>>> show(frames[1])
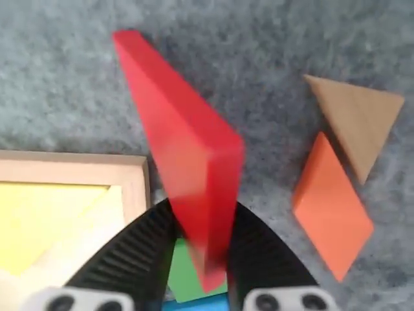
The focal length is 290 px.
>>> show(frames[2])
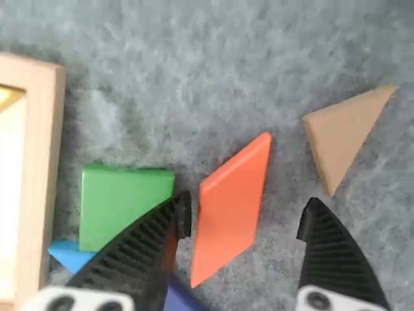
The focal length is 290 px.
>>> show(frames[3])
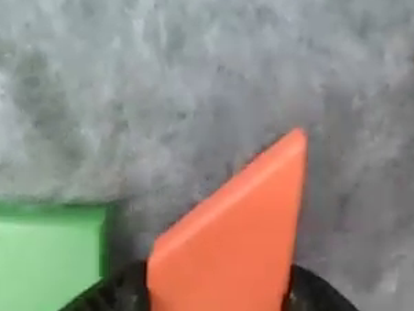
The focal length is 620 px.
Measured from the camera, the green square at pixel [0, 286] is 4.5 inches away.
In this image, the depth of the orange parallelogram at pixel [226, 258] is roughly 4.3 inches.
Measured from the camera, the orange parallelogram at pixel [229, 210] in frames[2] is 4.5 inches away.
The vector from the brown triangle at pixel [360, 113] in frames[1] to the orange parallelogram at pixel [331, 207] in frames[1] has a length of 1.5 inches.
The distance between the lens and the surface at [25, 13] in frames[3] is 4.3 inches.
